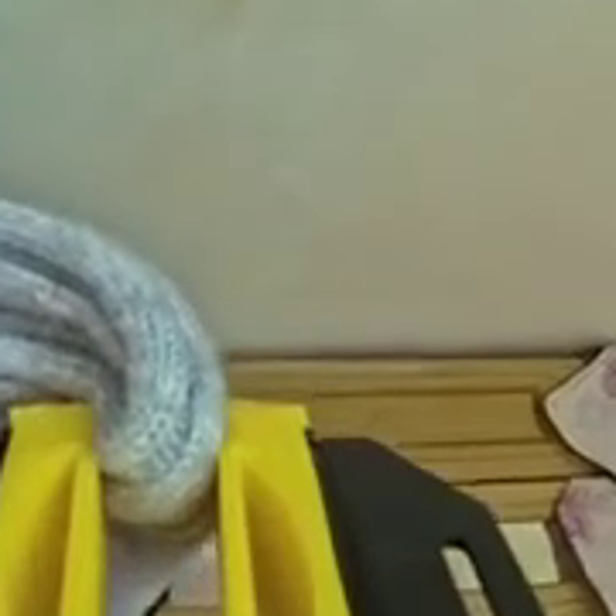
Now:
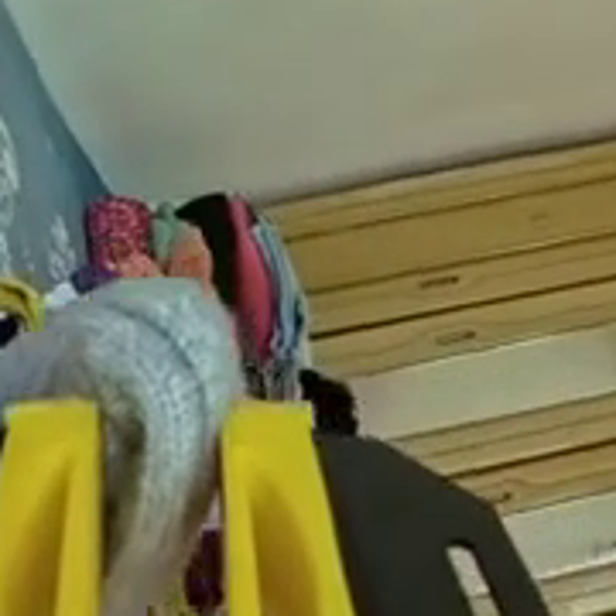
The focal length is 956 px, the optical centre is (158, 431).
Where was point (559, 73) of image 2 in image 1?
[422, 282]
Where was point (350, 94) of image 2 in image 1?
[223, 264]
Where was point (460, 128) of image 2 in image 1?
[320, 320]
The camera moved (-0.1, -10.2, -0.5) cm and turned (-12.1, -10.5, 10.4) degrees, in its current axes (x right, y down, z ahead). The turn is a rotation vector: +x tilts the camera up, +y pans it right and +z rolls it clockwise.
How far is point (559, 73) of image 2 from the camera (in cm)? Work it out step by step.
Match in image 1: (422, 282)
Lens distortion: too large to triangulate
Depth ≈ 140.6 cm
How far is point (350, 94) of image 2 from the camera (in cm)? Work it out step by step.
Match in image 1: (223, 264)
Lens distortion: too large to triangulate
Depth ≈ 141.2 cm
